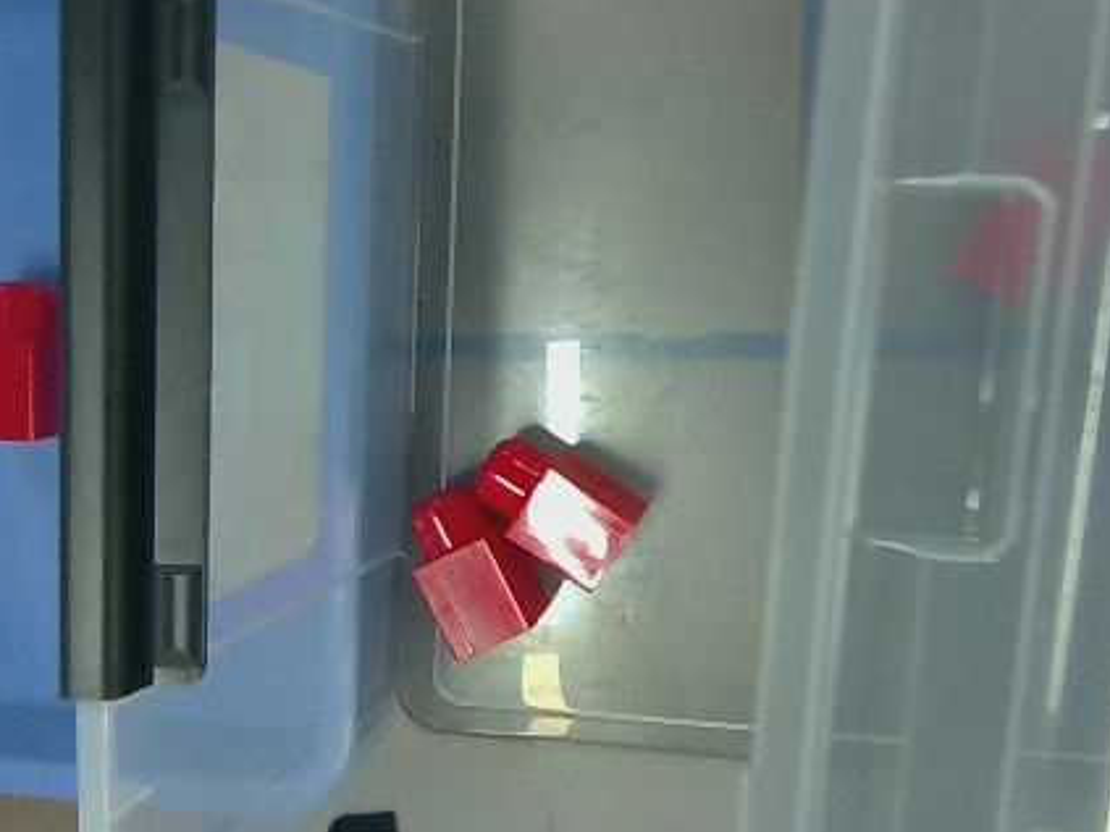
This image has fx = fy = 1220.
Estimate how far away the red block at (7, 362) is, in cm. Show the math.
True size ≈ 5.7 cm
Opposite edges: (7, 282), (7, 439)
Size in the image = 439 - 282 = 157 px
Depth = focal length × true size / size in the image = 1220 × 5.7 / 157 = 44.3 cm
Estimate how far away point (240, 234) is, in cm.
32.0
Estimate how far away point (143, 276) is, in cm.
28.2
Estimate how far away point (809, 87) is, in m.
0.427
